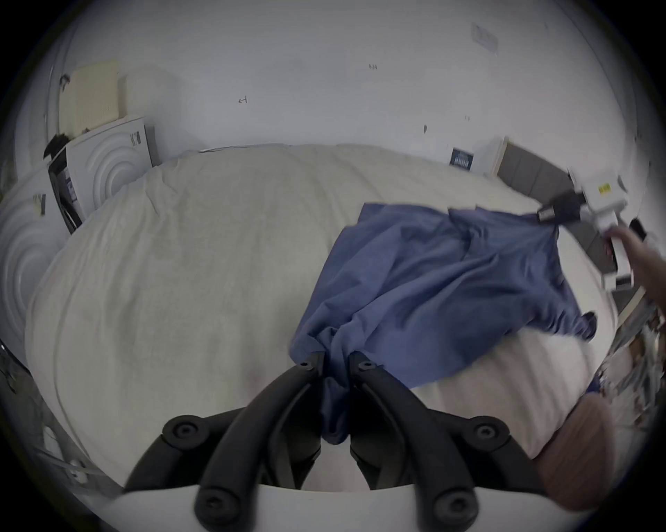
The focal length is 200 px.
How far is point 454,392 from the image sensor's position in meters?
0.14

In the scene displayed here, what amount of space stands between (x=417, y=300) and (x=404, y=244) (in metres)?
0.09

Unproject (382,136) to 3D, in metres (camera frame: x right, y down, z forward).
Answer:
(0.263, -0.702, 0.892)

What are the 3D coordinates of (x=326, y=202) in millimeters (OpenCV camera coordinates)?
(-13, -119, 353)

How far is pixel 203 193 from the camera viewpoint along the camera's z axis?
369mm

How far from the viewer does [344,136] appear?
889 mm

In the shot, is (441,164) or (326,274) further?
(441,164)

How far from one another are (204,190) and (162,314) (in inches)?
13.30

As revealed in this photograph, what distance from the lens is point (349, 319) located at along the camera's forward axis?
6.47 inches

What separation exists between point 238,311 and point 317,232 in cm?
15.6

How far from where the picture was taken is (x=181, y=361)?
13.6cm

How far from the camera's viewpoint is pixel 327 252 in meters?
0.25

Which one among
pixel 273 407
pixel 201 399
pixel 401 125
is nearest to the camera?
pixel 273 407

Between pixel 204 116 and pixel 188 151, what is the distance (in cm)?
23.3

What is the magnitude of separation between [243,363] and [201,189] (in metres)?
0.43

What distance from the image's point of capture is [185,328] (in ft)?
0.52

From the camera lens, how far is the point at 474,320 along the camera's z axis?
0.17 metres

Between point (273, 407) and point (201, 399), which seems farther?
point (201, 399)

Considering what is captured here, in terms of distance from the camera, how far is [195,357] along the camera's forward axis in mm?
142

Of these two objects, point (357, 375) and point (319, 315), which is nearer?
point (357, 375)

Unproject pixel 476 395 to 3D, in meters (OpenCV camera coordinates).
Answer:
(0.140, 0.127, 0.133)

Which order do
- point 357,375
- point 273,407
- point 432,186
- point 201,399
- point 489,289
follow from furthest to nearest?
point 432,186 → point 489,289 → point 201,399 → point 357,375 → point 273,407

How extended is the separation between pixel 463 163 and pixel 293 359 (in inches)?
55.30
